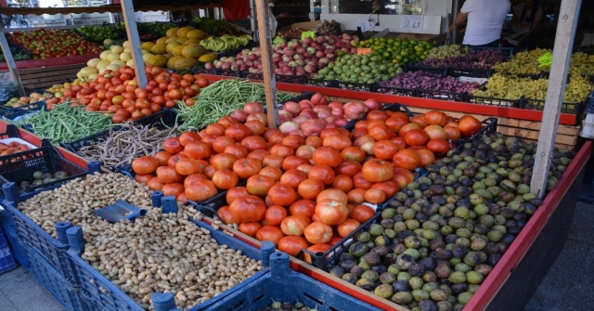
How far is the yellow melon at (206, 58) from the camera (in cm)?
760.0
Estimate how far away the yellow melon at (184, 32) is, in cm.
884.0
